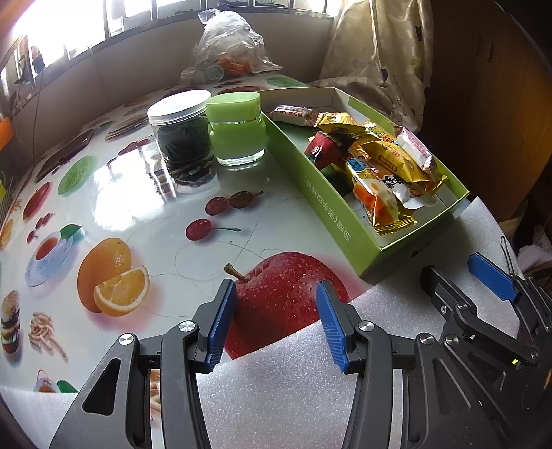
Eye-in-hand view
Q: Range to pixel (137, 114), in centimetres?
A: 31.3 centimetres
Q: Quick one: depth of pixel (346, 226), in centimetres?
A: 12.8 centimetres
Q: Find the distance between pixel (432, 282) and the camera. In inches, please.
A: 4.3 inches
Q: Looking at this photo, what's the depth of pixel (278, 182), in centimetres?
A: 18.3 centimetres
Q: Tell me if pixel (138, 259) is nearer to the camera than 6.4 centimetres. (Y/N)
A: N
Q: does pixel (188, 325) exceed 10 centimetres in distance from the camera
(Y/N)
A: N
